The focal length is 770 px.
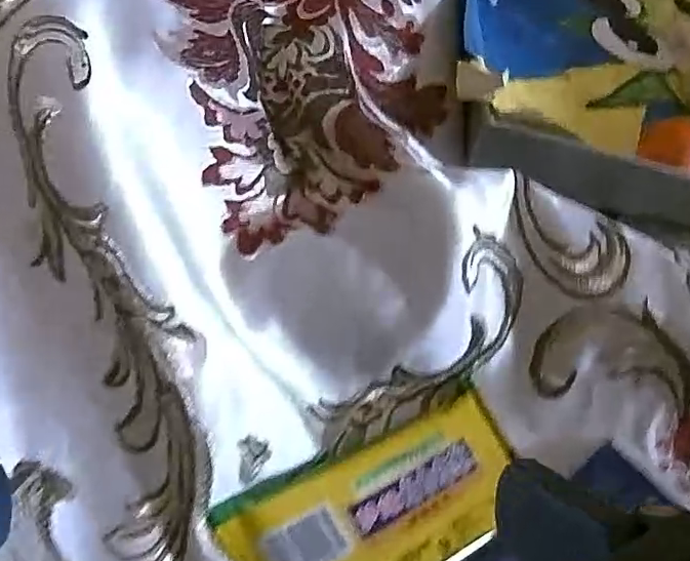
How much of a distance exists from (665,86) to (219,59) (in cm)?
25.4

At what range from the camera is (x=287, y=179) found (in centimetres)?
27.0

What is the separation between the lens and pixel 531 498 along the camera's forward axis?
12.0 centimetres

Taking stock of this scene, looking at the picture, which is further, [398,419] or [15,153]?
[398,419]

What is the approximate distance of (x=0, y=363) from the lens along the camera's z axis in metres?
0.20

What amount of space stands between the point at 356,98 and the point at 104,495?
169 millimetres

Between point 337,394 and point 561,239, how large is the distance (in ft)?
0.31

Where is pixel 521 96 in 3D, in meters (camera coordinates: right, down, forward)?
(0.084, -0.085, 0.343)

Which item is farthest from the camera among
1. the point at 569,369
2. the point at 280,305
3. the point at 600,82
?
the point at 600,82

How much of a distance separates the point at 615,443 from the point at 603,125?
0.514 ft

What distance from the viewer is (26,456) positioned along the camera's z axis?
0.20 meters

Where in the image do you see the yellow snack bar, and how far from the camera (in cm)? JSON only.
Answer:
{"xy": [362, 529], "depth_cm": 22.3}

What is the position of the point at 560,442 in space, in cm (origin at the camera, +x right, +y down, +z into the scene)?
(8.1, 6.0, 27.2)

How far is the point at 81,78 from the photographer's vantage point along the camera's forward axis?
211 mm

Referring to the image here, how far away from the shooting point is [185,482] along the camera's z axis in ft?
0.69

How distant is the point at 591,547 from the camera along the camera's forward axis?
100 millimetres

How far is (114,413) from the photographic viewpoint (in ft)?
0.70

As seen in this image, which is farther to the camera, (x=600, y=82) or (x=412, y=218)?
(x=600, y=82)
